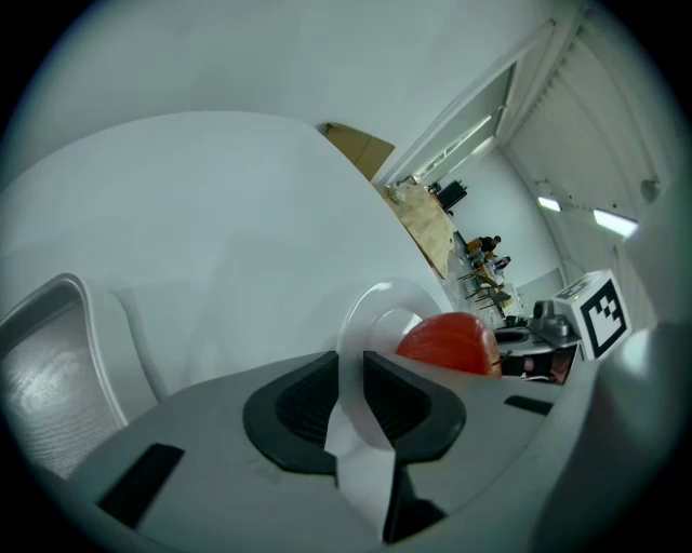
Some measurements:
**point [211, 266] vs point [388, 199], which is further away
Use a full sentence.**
Of point [211, 266] and point [388, 199], the one sitting further away is point [388, 199].

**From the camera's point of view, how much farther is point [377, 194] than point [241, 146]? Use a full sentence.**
Point [377, 194] is more remote from the camera than point [241, 146] by 104 millimeters.

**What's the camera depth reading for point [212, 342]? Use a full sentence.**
Relative to the camera, point [212, 342] sits at a depth of 67 millimeters.

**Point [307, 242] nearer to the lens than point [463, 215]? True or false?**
True

